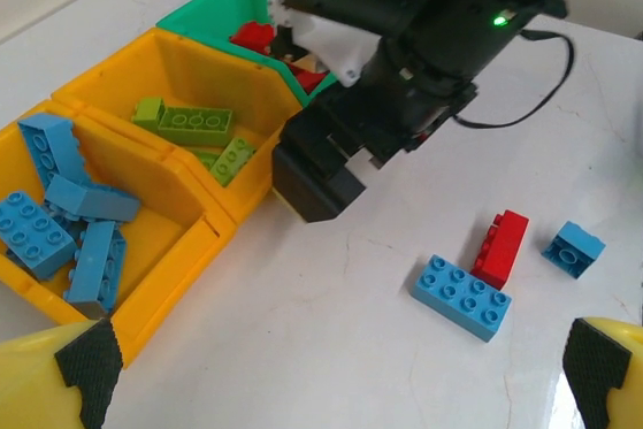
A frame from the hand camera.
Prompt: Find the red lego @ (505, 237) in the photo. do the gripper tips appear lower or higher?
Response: lower

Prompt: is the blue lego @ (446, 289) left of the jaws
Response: no

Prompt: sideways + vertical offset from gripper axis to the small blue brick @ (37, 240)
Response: 0.209 m left, 0.106 m down

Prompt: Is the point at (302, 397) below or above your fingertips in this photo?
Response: below

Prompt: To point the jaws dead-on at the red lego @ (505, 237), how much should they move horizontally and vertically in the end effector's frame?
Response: 0.129 m right, 0.119 m down

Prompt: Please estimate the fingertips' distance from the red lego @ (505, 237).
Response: 0.281 m

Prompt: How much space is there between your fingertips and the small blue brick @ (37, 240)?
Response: 0.303 m

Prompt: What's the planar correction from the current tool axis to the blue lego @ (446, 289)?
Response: 0.080 m right, 0.143 m down

